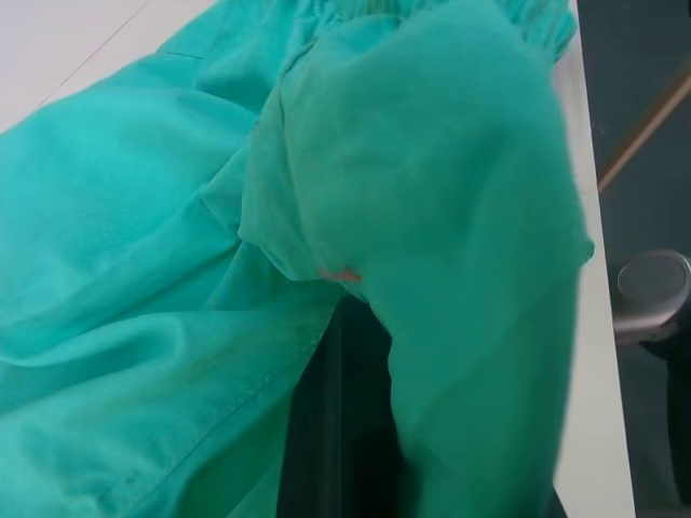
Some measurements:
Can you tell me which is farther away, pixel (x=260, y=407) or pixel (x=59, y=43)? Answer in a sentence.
Given pixel (x=260, y=407) and pixel (x=59, y=43), the farther one from the lens is pixel (x=59, y=43).

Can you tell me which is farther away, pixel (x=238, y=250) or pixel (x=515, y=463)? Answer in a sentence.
Given pixel (x=238, y=250) and pixel (x=515, y=463), the farther one from the lens is pixel (x=238, y=250).

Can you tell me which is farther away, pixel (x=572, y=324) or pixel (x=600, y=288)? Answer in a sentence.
Given pixel (x=572, y=324) and pixel (x=600, y=288), the farther one from the lens is pixel (x=600, y=288).

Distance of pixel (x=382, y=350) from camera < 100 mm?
Yes

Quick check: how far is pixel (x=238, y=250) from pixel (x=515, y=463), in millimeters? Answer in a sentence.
The segment joining pixel (x=238, y=250) and pixel (x=515, y=463) has a length of 72 mm.

